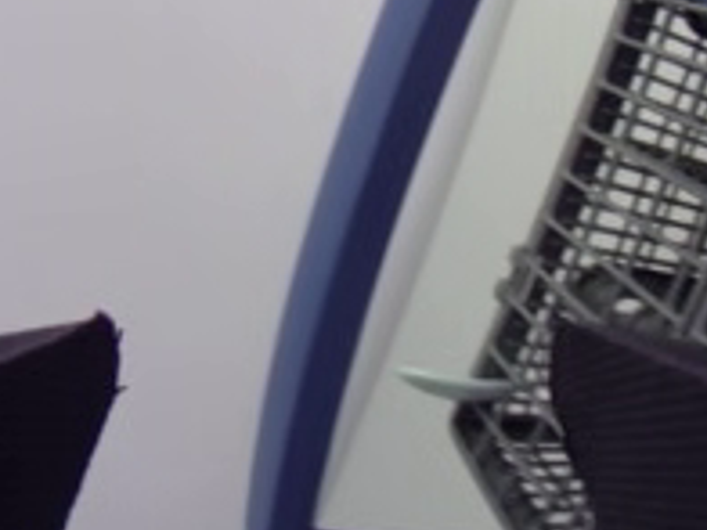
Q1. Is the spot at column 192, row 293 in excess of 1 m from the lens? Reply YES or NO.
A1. NO

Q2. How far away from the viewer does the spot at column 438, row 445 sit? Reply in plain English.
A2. Looking through the camera, the spot at column 438, row 445 is about 0.486 m away.

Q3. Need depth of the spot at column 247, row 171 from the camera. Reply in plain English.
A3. The spot at column 247, row 171 is at a depth of 0.486 m.

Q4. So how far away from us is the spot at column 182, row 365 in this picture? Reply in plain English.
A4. The spot at column 182, row 365 lies at roughly 0.525 m from the camera.

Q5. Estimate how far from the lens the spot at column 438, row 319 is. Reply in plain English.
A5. From where the picture was taken, the spot at column 438, row 319 is about 0.510 m away.

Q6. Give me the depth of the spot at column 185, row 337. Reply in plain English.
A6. The distance between the lens and the spot at column 185, row 337 is 0.517 m.

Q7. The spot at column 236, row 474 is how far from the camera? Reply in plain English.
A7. The camera sees the spot at column 236, row 474 at a depth of 0.576 m.

